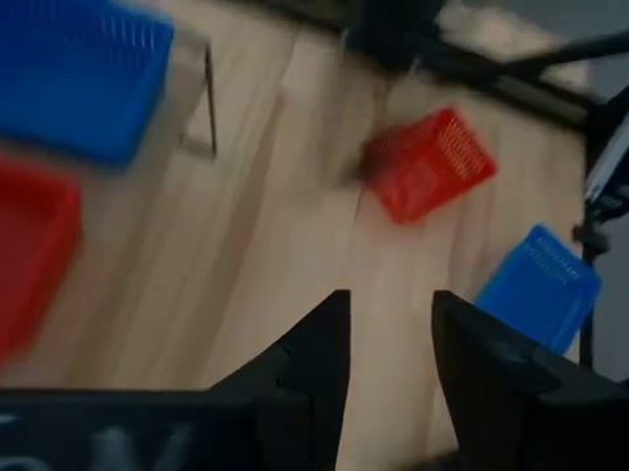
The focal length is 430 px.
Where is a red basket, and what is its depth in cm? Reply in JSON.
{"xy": [430, 161], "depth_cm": 58.8}
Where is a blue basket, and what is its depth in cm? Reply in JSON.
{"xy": [537, 295], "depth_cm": 56.9}
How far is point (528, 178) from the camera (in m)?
0.630
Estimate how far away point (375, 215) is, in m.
0.540
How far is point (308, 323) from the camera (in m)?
0.084
